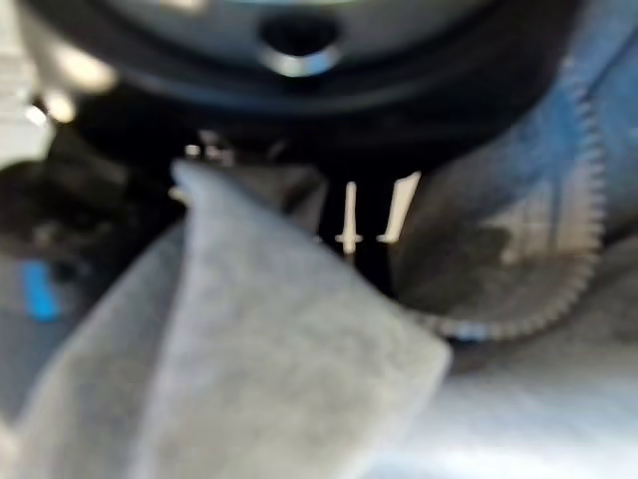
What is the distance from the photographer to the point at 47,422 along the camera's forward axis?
34mm

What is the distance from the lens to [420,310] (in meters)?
0.072

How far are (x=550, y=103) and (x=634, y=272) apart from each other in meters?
0.036

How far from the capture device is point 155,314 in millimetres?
41

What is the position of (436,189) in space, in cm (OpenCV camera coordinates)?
(3.0, -1.6, 7.7)

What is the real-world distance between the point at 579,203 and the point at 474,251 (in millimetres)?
24

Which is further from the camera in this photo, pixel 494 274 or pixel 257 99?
pixel 494 274

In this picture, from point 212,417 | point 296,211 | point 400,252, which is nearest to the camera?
point 212,417

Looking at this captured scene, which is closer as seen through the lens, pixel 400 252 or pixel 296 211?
pixel 296 211

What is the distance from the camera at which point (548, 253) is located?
2.71 inches

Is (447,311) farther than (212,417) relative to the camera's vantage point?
Yes

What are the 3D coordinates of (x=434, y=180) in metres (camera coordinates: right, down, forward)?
(0.029, -0.017, 0.075)

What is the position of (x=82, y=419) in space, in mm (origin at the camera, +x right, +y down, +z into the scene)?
(-27, 19, 34)

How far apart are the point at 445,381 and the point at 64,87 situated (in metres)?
0.071

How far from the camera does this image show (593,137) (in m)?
0.062

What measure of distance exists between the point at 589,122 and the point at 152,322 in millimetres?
89

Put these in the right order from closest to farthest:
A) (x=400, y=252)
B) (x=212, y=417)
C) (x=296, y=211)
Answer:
(x=212, y=417)
(x=296, y=211)
(x=400, y=252)

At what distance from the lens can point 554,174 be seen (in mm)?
74

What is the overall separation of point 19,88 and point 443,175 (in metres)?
0.251

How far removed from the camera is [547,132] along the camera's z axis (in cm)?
6.5

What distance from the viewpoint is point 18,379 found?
0.039 metres

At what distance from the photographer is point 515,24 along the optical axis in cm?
4.7
